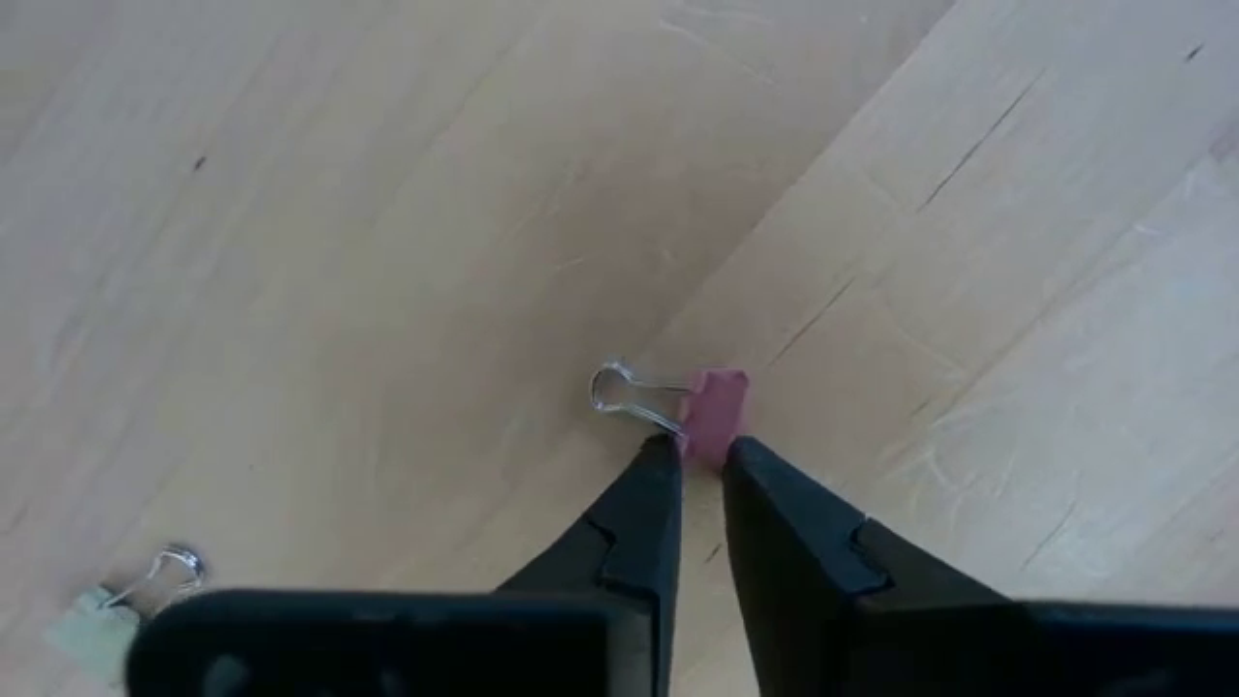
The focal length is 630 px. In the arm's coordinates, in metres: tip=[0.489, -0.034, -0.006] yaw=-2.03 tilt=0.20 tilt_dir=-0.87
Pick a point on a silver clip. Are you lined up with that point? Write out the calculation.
Silver clip: pixel (612, 368)
Going straight down, the gripper lands at: (682, 464)
Offset right in the image ≈ -0.012 m
Offset up in the image ≈ 0.018 m
Image right, in the arm's axes = (cos(yaw), sin(yaw)) = (cos(-2.03), sin(-2.03)) = (-0.443, -0.896)
Image up, in the arm's axes = (-sin(yaw), cos(yaw)) = (0.896, -0.443)
Move = offset right · image right + offset up · image up = -0.012 · (-0.443, -0.896) + 0.018 · (0.896, -0.443) = (0.021, 0.003) m
Target = tip + move = (0.489, -0.034) + (0.021, 0.003) = (0.510, -0.031) m
Distance to move = √(0.021² + 0.003²) = 0.021 m
Lined up (within 0.02 m)? 0.021 ≥ 0.02, so no
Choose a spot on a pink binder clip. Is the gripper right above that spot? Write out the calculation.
Pink binder clip: pixel (707, 426)
Going straight down, the gripper lands at: (682, 464)
Offset right in the image ≈ 0.004 m
Offset up in the image ≈ 0.008 m
Image right, in the arm's axes = (cos(yaw), sin(yaw)) = (cos(-2.03), sin(-2.03)) = (-0.443, -0.896)
Image up, in the arm's axes = (-sin(yaw), cos(yaw)) = (0.896, -0.443)
Move = offset right · image right + offset up · image up = 0.004 · (-0.443, -0.896) + 0.008 · (0.896, -0.443) = (0.005, -0.007) m
Target = tip + move = (0.489, -0.034) + (0.005, -0.007) = (0.494, -0.041) m
Distance to move = √(0.005² + (-0.007)²) = 0.009 m
Lined up (within 0.02 m)? 0.009 < 0.02, so yes
